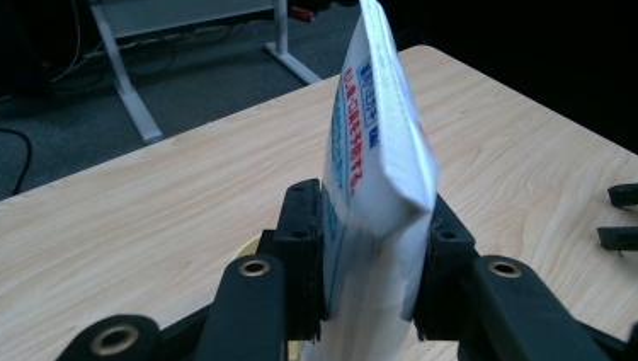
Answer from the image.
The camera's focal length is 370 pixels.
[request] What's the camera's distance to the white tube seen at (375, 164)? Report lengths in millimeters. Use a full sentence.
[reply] The white tube seen at (375, 164) appears at a camera distance of 67 millimeters.
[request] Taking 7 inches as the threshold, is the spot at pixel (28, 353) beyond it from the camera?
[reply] yep
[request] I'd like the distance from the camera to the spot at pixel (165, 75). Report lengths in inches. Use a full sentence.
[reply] From the lens, the spot at pixel (165, 75) is about 67.2 inches away.
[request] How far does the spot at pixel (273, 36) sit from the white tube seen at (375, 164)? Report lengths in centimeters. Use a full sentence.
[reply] The white tube seen at (375, 164) and the spot at pixel (273, 36) sit about 213.4 centimeters from each other.
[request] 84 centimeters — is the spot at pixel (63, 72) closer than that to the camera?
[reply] nope
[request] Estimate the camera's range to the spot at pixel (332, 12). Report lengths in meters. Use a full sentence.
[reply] The range from the camera to the spot at pixel (332, 12) is 2.324 meters.
